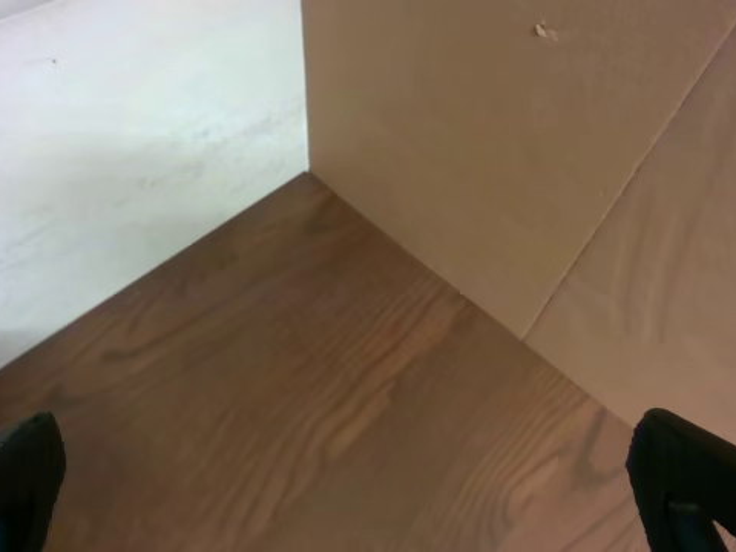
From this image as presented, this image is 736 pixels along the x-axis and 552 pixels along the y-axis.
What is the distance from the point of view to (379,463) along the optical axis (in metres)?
0.549

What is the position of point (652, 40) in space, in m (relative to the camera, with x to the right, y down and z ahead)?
(0.189, -0.157, 0.331)

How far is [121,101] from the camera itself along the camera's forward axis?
0.484 metres

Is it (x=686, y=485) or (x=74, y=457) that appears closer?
(x=686, y=485)

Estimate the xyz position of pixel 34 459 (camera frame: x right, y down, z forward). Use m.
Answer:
(-0.059, 0.032, 0.086)

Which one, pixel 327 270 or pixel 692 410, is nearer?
pixel 692 410

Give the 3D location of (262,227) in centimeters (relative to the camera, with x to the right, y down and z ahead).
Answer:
(-15.4, -7.1, 72.4)

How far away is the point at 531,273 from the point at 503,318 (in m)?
0.103

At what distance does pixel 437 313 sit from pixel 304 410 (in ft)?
0.698

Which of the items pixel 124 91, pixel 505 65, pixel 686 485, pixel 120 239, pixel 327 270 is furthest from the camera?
pixel 327 270

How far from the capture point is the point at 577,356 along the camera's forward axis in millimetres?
580

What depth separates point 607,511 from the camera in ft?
1.751

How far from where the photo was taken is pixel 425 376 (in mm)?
609

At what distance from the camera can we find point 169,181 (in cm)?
60.0

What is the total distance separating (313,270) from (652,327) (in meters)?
0.409

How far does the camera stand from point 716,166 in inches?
13.70

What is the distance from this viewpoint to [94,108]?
0.469 m

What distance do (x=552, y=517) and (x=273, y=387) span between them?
1.108 feet

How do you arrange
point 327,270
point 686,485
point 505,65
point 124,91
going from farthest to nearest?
1. point 327,270
2. point 124,91
3. point 505,65
4. point 686,485

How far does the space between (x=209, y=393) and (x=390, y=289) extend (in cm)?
26.6

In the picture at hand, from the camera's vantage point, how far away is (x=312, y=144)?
2.408ft

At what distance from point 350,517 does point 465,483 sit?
12.9 centimetres

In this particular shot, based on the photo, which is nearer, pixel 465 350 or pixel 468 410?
pixel 468 410
